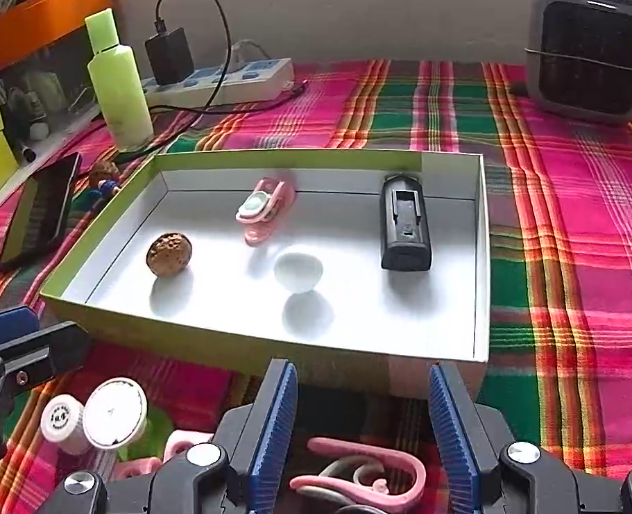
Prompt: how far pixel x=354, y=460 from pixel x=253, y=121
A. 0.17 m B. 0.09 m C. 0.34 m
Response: C.

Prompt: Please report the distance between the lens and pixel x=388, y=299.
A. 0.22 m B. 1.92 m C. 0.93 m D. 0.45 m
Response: A.

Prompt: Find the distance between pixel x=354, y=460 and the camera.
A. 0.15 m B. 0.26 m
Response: A.

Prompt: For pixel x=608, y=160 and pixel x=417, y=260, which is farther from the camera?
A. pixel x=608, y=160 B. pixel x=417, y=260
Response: A.

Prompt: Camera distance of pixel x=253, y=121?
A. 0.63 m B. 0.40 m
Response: B.

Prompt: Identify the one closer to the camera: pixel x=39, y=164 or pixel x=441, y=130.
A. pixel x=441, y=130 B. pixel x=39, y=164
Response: A.

